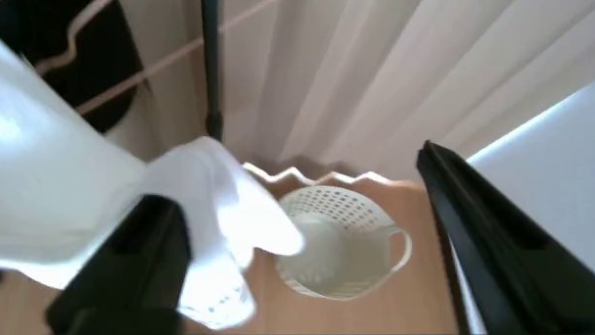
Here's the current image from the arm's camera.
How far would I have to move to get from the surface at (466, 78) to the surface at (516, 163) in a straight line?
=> approx 456 mm
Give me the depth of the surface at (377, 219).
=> Its depth is about 1161 mm.
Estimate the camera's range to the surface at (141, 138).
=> Approximately 1091 mm.
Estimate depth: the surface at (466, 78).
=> 858 mm.
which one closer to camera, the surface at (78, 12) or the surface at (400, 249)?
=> It's the surface at (78, 12).
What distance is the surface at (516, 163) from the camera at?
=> Maybe 1107 mm.
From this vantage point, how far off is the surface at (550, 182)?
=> 990 mm, roughly.
